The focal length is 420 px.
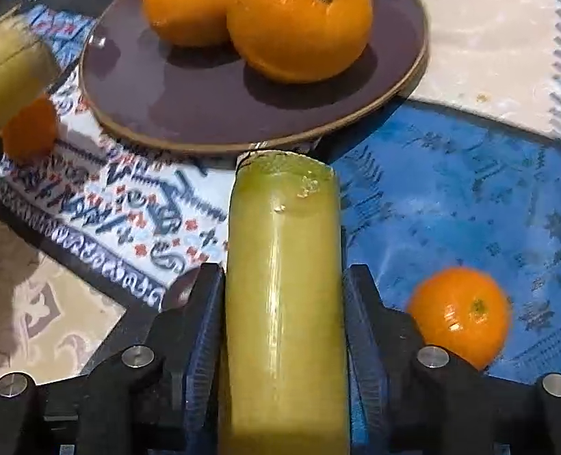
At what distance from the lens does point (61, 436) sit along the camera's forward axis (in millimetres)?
68

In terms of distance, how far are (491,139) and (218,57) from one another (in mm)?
146

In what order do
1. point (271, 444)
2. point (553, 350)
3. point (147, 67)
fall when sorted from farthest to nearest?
point (147, 67) → point (553, 350) → point (271, 444)

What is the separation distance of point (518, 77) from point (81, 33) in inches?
10.87

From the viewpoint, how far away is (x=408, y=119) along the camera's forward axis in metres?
0.175

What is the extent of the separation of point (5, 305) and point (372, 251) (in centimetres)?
14.7

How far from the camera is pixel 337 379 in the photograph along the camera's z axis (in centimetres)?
10.3

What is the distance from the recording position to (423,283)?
0.413 feet

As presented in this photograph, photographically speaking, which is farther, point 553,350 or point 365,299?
point 553,350

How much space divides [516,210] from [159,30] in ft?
0.623

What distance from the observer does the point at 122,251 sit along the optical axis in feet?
0.524

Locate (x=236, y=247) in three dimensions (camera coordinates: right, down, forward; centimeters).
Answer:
(-1.2, 0.6, 11.7)

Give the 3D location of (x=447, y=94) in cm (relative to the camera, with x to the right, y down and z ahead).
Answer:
(7.8, -6.0, 17.9)

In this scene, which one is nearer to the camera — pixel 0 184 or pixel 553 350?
pixel 553 350

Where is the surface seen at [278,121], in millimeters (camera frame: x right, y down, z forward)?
(-1, -47, 182)

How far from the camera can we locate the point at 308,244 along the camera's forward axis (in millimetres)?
112

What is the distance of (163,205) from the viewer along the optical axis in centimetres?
17.0

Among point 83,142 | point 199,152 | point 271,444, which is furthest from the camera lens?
point 83,142

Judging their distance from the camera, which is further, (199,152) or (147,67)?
(147,67)

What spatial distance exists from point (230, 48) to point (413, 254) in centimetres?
14.8

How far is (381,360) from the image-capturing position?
81 millimetres

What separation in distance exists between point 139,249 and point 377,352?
108 millimetres

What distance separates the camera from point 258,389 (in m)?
0.097
